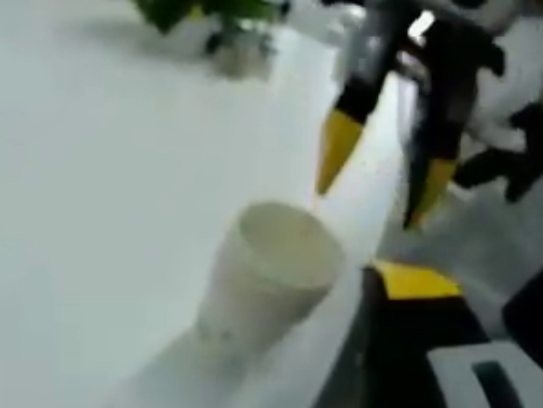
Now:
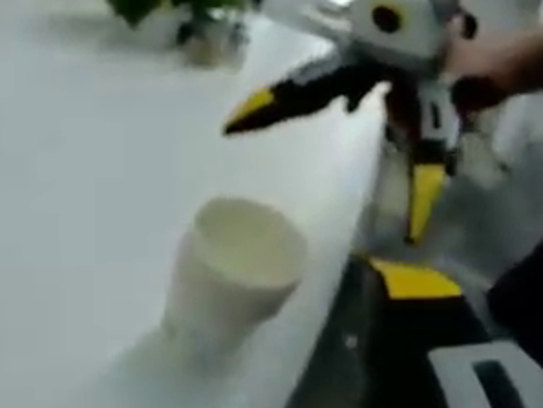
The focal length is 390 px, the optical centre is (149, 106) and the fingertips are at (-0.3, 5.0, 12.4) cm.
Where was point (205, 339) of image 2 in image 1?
[239, 341]
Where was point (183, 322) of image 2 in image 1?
[217, 325]
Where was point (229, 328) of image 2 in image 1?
[263, 330]
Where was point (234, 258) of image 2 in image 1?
[275, 260]
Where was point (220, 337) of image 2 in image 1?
[253, 339]
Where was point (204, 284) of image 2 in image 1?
[242, 286]
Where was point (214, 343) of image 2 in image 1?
[248, 344]
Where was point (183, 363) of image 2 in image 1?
[215, 364]
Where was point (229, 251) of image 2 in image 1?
[270, 253]
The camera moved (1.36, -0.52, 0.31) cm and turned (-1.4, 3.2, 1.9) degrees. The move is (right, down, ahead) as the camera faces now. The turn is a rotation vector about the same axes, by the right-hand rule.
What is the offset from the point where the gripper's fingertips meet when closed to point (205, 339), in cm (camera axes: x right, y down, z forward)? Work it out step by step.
In image 1: (239, 341)
Lens distortion: too large to triangulate
Estimated depth ≈ 20.9 cm
Right of the camera ≈ 3.5 cm
Down from the camera ≈ 14.4 cm
From the fingertips = (right, down, depth) − fingertips = (3.5, 14.4, 20.9) − (-0.3, 5.0, 12.4) = (3.8, 9.4, 8.5) cm
Between the fingers? no
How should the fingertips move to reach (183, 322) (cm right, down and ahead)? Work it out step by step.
In image 1: (217, 325)
Lens distortion: too large to triangulate
Estimated depth ≈ 21.3 cm
Right of the camera ≈ 2.1 cm
Down from the camera ≈ 13.3 cm
From the fingertips = (right, down, depth) − fingertips = (2.1, 13.3, 21.3) − (-0.3, 5.0, 12.4) = (2.4, 8.3, 8.9) cm
Between the fingers? no
